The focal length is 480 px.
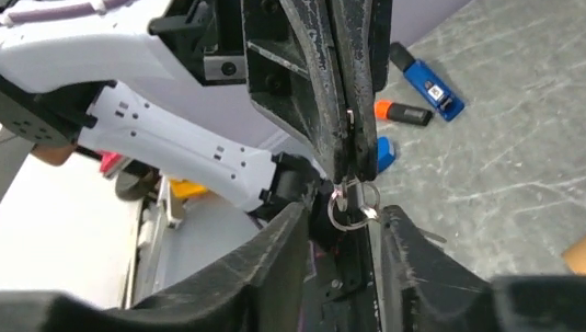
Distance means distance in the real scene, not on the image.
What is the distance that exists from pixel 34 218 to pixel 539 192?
2852 mm

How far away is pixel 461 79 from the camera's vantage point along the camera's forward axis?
617mm

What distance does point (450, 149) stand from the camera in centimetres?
57.3

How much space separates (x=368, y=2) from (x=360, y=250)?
48.3 centimetres

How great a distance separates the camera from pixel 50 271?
2.673 metres

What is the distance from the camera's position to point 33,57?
1.294 feet

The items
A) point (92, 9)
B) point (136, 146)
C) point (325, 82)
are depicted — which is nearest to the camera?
point (325, 82)

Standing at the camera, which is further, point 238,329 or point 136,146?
point 136,146

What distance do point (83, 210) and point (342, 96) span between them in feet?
10.156

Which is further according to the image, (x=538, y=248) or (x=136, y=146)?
(x=136, y=146)

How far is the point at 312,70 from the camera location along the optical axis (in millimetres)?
146

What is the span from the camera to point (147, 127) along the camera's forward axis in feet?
1.673

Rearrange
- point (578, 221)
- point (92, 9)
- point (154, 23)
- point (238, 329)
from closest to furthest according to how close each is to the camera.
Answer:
point (238, 329), point (154, 23), point (92, 9), point (578, 221)

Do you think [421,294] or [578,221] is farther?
[578,221]

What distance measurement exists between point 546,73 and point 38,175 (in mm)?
2966

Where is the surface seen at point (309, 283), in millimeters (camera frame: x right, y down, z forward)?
(24, 158, 650)

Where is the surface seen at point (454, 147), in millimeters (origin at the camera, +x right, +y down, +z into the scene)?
(201, -23, 571)

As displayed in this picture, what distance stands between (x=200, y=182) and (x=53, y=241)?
2542 millimetres

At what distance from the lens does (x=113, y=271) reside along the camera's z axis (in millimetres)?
2891

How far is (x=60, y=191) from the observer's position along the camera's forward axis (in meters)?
2.965

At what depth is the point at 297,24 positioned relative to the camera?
5.83 inches

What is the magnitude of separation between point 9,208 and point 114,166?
1.514m

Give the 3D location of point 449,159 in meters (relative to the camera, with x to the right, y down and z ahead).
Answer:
(0.194, -0.008, 0.569)
